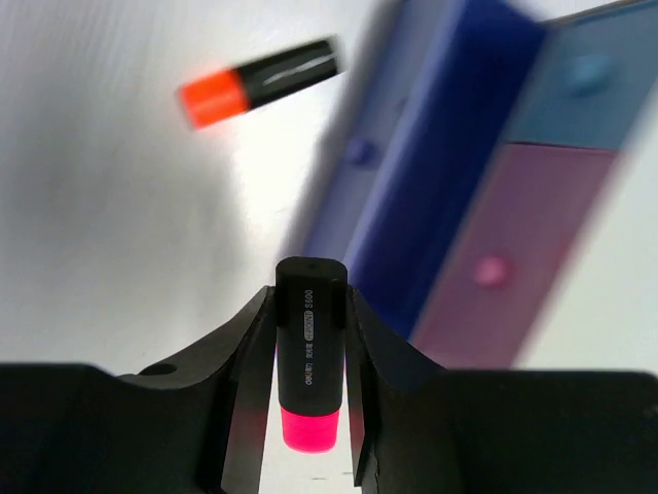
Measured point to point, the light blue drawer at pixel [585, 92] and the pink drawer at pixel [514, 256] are 92 millimetres apart.
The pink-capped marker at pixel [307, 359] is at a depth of 141 millimetres.
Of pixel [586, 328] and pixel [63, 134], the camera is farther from pixel [63, 134].
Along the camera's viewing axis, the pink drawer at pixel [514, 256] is 216 millimetres out.
